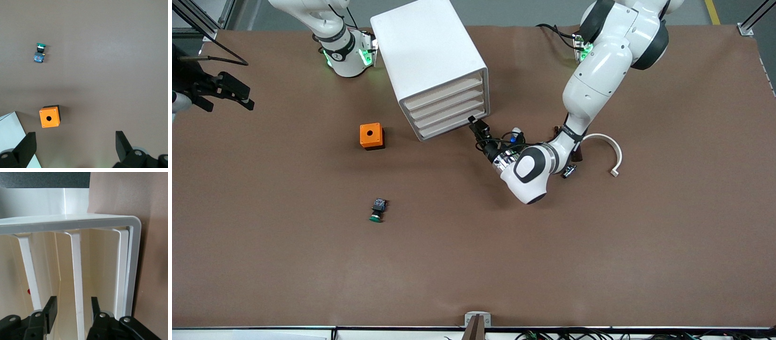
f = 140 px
depth from camera for the spot at pixel (x=139, y=329)
(Unit: meters) Leave out the unit.
Answer: 0.096
Which one is closer to the lens, the spot at pixel (x=164, y=271) or the white ledge near (x=76, y=277), in this image?
Answer: spot at pixel (x=164, y=271)
Is distance camera to the spot at pixel (x=30, y=244) smaller than 0.3 m? (yes/no)
Answer: yes
closest to cam between the spot at pixel (x=44, y=308) and the spot at pixel (x=130, y=291)?
Answer: spot at pixel (x=44, y=308)
What's the camera's distance to the spot at pixel (x=104, y=305) in meters? Leave out the unit.
Answer: 0.332
